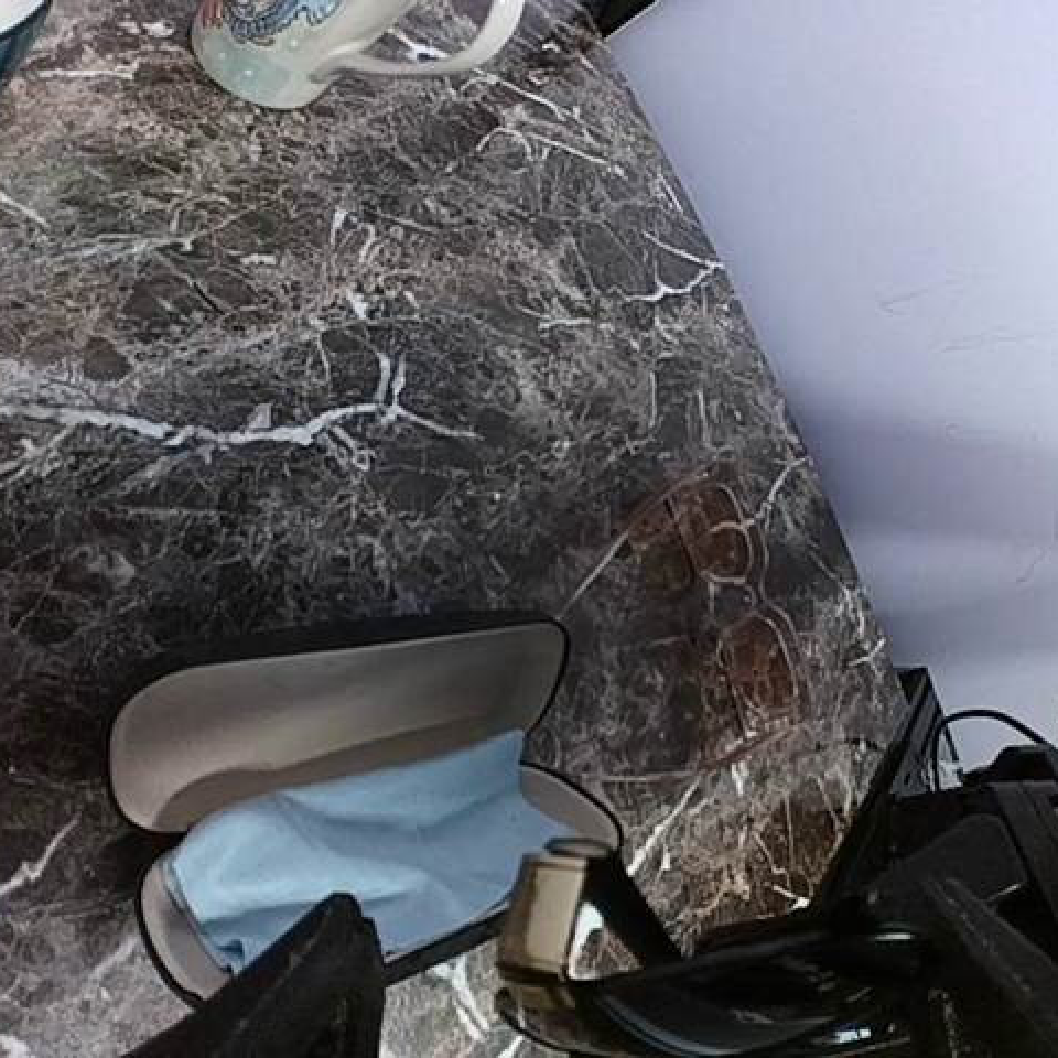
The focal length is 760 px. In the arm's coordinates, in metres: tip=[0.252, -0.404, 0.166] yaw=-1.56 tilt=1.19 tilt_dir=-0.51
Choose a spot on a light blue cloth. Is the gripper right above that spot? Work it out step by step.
Light blue cloth: pixel (428, 838)
Where the gripper would land: (261, 905)
Gap right in the picture ≈ 0.058 m
Gap up in the picture ≈ 0.027 m
Picture right, in the arm's axes = (cos(yaw), sin(yaw)) = (cos(-1.56), sin(-1.56)) = (0.011, -1.000)
Picture up, in the arm's axes = (-sin(yaw), cos(yaw)) = (1.000, 0.011)
Move = gap right × picture right + gap up × picture up = 0.058 × (0.011, -1.000) + 0.027 × (1.000, 0.011) = (0.028, -0.058) m
New position = tip + move = (0.252, -0.404) + (0.028, -0.058) = (0.280, -0.462) m
Length of the move = √(0.028² + (-0.058)²) = 0.064 m
Lined up (within 0.02 m)? 0.064 ≥ 0.02, so no
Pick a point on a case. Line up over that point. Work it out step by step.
Case: pixel (228, 726)
Where the gripper would land: (261, 905)
Gap right in the picture ≈ -0.016 m
Gap up in the picture ≈ 0.045 m
Picture right, in the arm's axes = (cos(yaw), sin(yaw)) = (cos(-1.56), sin(-1.56)) = (0.011, -1.000)
Picture up, in the arm's axes = (-sin(yaw), cos(yaw)) = (1.000, 0.011)
Move = gap right × picture right + gap up × picture up = -0.016 × (0.011, -1.000) + 0.045 × (1.000, 0.011) = (0.045, 0.016) m
New position = tip + move = (0.252, -0.404) + (0.045, 0.016) = (0.297, -0.388) m
Length of the move = √(0.045² + 0.016²) = 0.048 m
Lined up before moving (within 0.02 m)? 0.048 ≥ 0.02, so no
